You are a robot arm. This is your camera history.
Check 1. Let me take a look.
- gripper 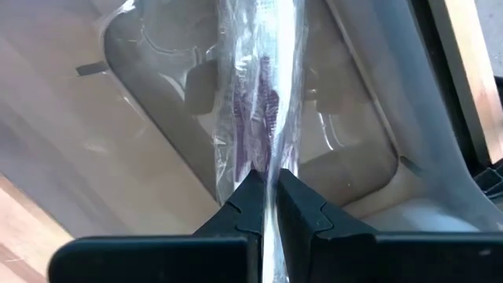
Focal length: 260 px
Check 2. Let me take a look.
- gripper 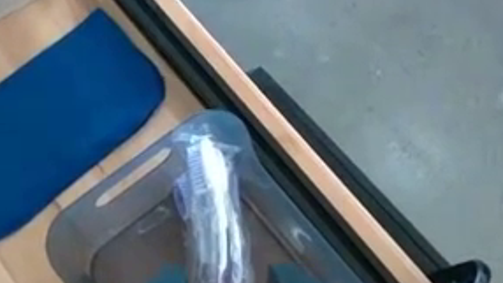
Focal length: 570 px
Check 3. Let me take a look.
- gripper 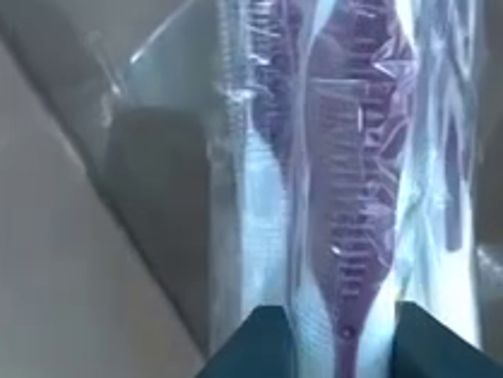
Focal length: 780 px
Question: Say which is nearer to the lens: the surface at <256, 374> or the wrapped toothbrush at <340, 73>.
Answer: surface at <256, 374>

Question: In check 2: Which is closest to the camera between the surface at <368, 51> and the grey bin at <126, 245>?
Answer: grey bin at <126, 245>

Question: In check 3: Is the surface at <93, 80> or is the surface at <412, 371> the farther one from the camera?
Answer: surface at <93, 80>

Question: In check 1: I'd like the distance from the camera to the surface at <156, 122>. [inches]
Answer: 6.4

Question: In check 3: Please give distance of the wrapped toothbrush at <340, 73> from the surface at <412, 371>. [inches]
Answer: 1.6

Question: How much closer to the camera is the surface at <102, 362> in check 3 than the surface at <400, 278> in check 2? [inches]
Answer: 8.3

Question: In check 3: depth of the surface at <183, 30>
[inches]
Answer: 6.4

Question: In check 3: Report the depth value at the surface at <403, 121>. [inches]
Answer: 4.0

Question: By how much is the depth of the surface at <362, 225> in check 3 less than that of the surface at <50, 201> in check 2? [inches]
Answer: 11.5

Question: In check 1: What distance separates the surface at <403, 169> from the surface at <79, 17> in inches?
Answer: 8.3

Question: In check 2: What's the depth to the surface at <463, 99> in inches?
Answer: 56.1

